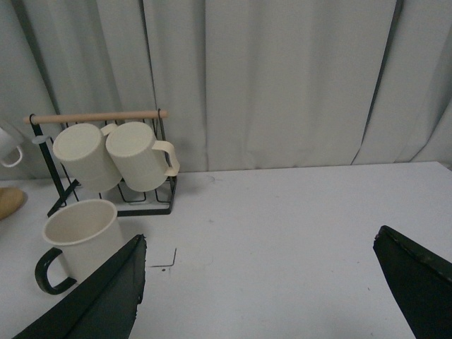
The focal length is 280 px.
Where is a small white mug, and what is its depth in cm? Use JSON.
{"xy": [79, 146], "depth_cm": 42.5}
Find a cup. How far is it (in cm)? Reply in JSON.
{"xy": [82, 229], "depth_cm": 42.7}
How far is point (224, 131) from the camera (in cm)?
59.5
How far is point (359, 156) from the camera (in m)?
0.658
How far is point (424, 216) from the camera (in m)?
0.512
